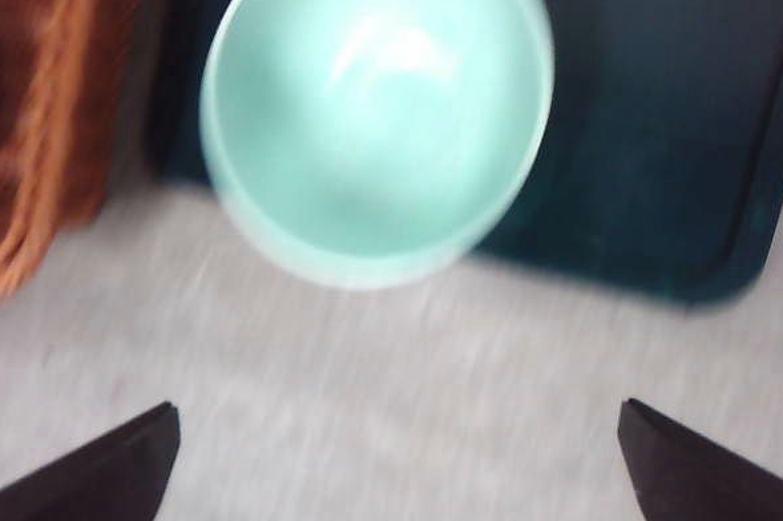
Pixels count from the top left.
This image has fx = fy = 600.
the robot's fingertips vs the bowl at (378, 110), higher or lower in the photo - Lower.
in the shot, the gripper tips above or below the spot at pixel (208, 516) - Above.
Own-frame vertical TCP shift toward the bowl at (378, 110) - Up.
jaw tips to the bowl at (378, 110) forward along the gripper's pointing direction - 158 mm.
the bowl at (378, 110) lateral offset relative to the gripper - Left 9 mm.
